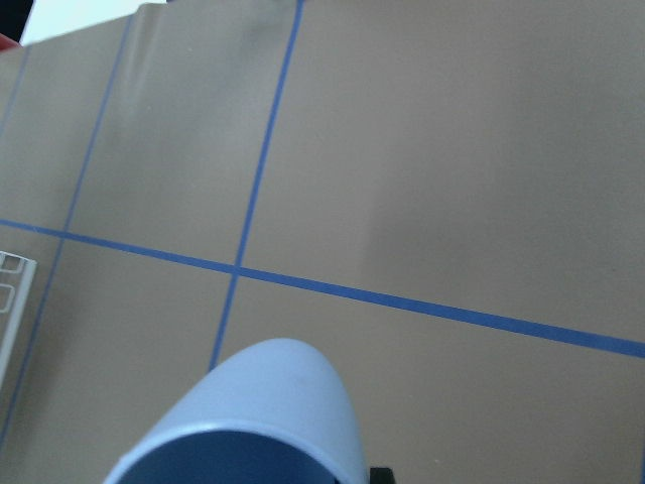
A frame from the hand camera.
distance from camera to the spot at pixel [303, 106] (mm)? Number only.
537

What's farther from the viewpoint: the spot at pixel [194, 169] or the spot at pixel [400, 298]?
spot at pixel [194, 169]

Find the distance between the spot at pixel [560, 335] and the camera. Measure in mm. Number only.
336

Could you estimate how far the spot at pixel [255, 191] is from the camera (mm)? Number only.
545

Work out how far the spot at pixel [194, 169] is from the spot at pixel [400, 298]. Measure in mm. Number only.
348

How far is the spot at pixel [255, 191] from the spot at pixel [303, 106] (mm)? Number only.
113

